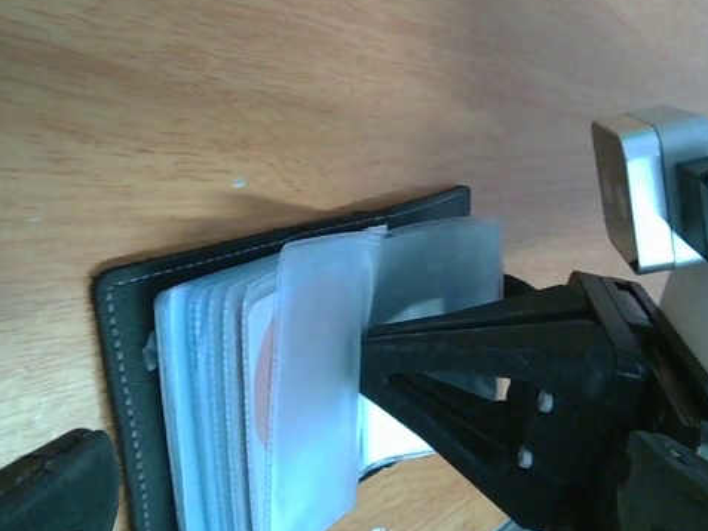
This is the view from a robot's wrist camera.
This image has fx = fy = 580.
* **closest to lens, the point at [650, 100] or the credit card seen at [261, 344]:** credit card seen at [261, 344]
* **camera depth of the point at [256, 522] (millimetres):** 161
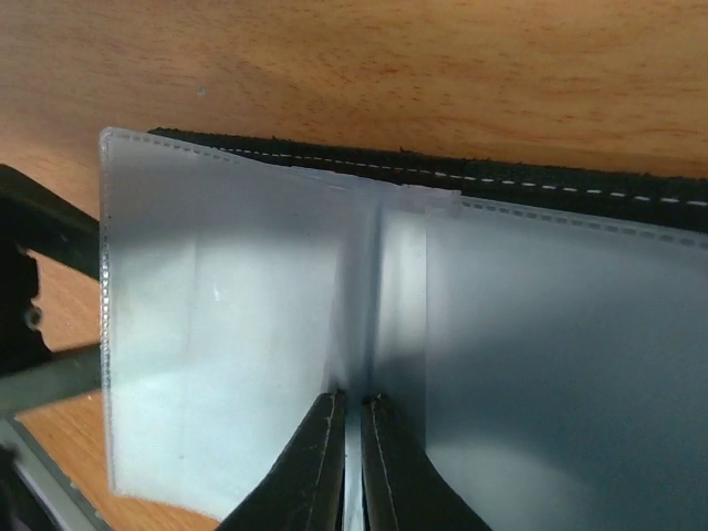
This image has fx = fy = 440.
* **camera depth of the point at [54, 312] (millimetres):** 200
